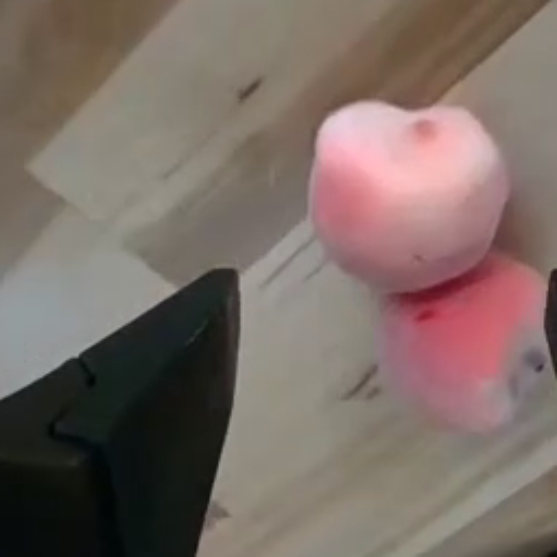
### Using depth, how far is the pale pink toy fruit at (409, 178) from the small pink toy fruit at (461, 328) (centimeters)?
About 2.9 cm

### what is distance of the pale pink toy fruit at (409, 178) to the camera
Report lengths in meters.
About 0.106 m

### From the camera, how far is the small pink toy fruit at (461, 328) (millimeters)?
About 117 mm

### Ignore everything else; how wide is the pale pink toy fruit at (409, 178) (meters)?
About 0.031 m

